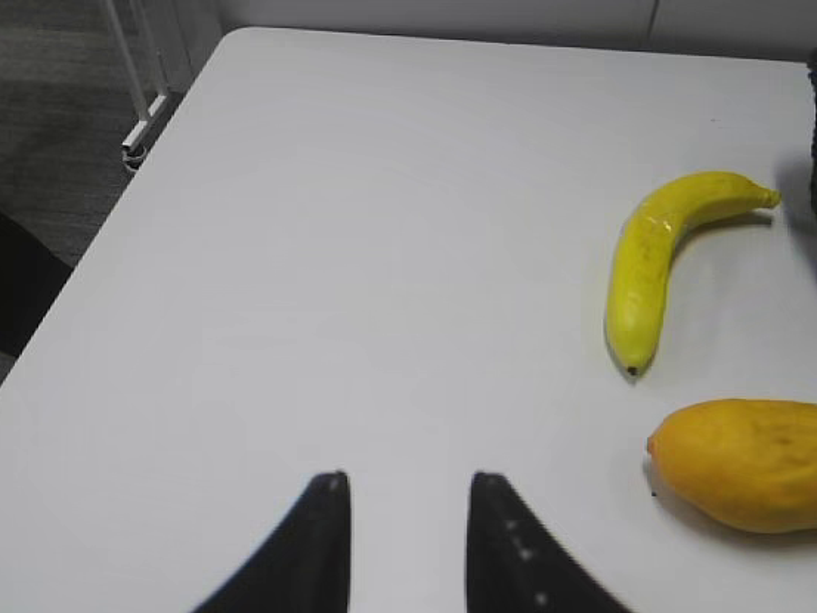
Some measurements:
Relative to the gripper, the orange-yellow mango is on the right.
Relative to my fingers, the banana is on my right.
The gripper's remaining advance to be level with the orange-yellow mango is 15.8 centimeters.
